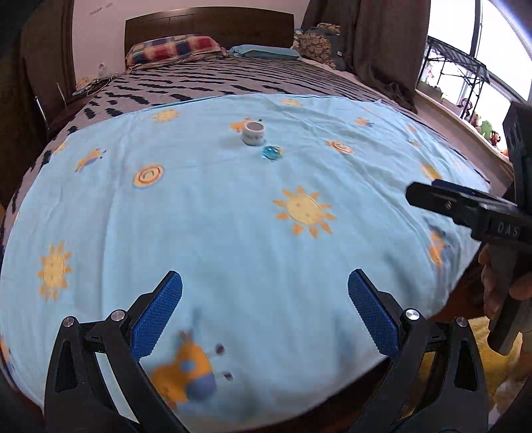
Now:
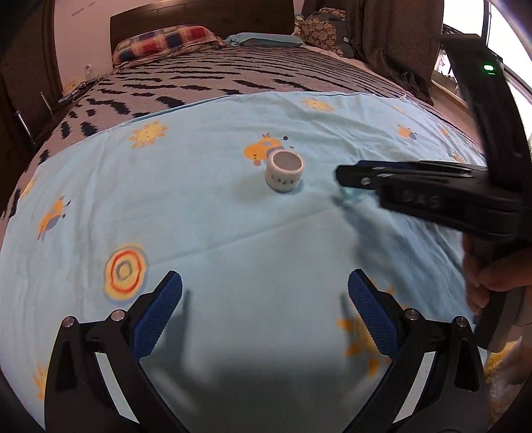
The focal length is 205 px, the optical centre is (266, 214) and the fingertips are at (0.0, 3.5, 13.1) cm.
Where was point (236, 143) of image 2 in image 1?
[226, 121]
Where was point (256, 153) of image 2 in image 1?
[239, 126]
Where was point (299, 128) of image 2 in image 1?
[272, 115]
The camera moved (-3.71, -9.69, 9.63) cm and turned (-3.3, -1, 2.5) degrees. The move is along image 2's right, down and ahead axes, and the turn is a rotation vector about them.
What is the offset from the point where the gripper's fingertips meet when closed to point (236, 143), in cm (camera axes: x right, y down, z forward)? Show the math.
In image 1: (226, 121)
Lens distortion: too large to triangulate
Depth by eye ≈ 23.1 cm
Right of the camera ≈ -3.5 cm
Down from the camera ≈ -8.4 cm
Offset = (right, down, depth) - fingertips = (-3.5, -8.4, 23.1) - (0.0, 3.5, 13.1) = (-3.5, -11.9, 10.0) cm
Is that point where the fingertips would close? no
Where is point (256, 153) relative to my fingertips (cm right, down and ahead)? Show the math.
In image 1: (239, 126)
Lens distortion: too large to triangulate
Depth by eye ≈ 21.9 cm
Right of the camera ≈ -1.0 cm
Down from the camera ≈ -6.8 cm
Offset = (right, down, depth) - fingertips = (-1.0, -6.8, 21.9) - (0.0, 3.5, 13.1) = (-1.0, -10.3, 8.8) cm
Is that point where the fingertips would close? no
